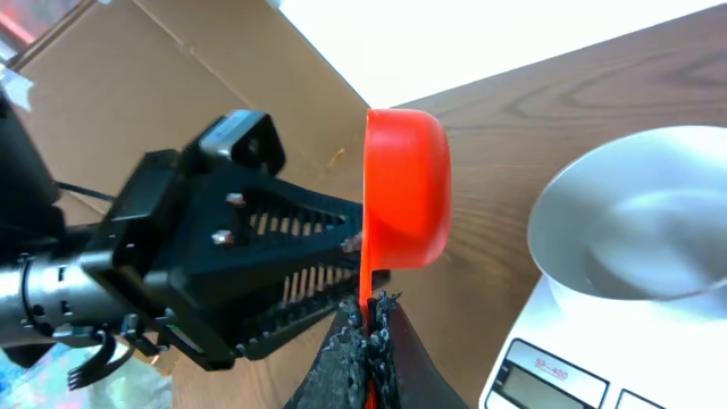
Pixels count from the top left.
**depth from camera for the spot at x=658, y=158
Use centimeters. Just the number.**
22.6

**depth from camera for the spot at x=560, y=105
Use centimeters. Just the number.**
44.7

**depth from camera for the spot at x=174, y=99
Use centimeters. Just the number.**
79.4

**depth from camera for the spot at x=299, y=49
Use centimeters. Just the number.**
90.2

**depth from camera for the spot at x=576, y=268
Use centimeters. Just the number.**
23.7

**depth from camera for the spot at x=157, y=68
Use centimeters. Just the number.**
77.7

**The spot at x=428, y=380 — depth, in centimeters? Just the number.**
6.1

